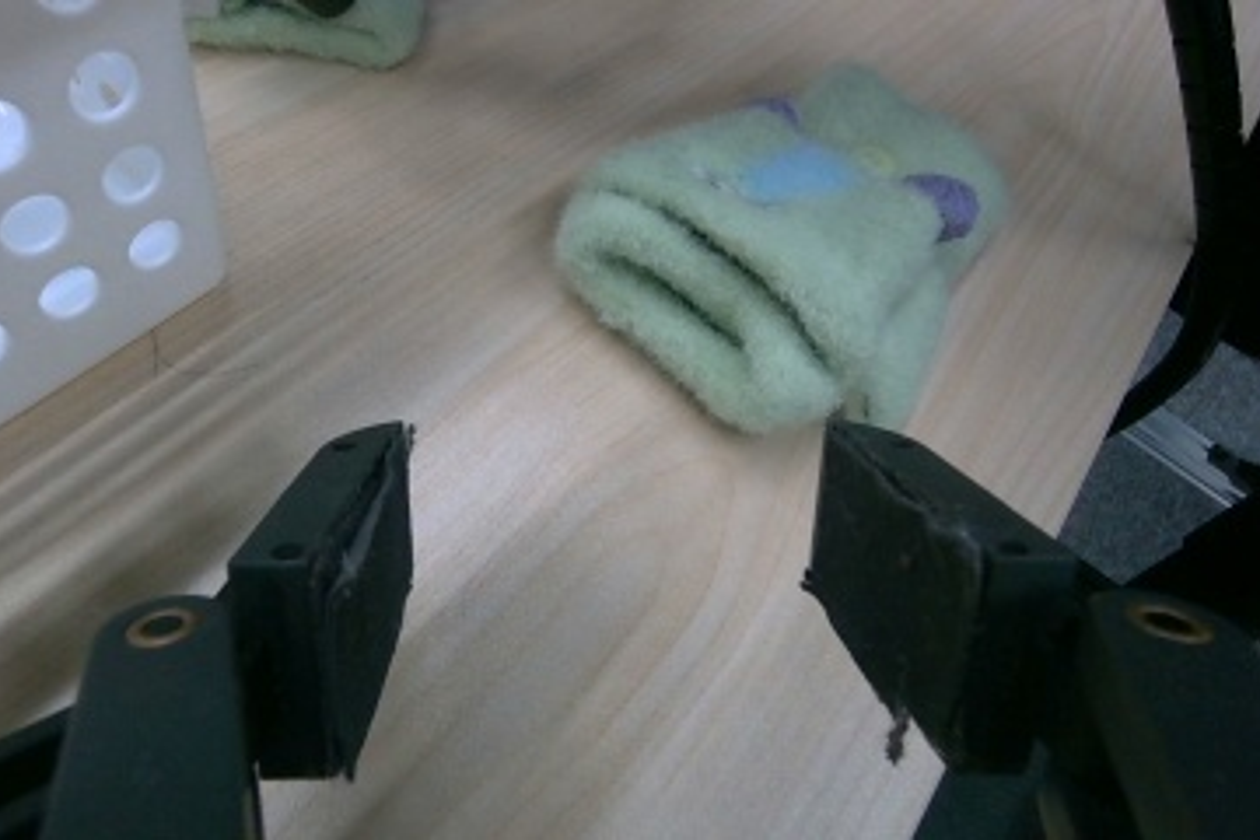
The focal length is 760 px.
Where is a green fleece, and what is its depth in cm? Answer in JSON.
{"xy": [771, 236], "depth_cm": 14.5}
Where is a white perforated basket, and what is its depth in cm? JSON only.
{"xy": [19, 236], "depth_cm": 10.2}
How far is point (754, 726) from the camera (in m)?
0.13
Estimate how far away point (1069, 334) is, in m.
0.19
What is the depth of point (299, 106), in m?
0.18
